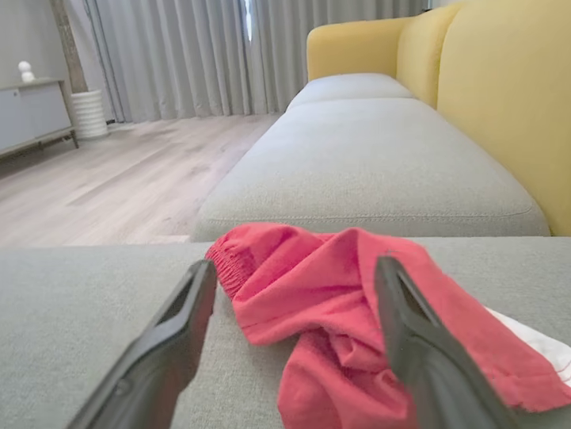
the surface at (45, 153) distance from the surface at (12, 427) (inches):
122.1
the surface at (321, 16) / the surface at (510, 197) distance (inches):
123.2
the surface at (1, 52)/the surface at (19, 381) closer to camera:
surface at (19, 381)
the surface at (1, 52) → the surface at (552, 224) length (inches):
129.3
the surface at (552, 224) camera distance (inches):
22.8
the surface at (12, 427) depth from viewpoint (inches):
8.6
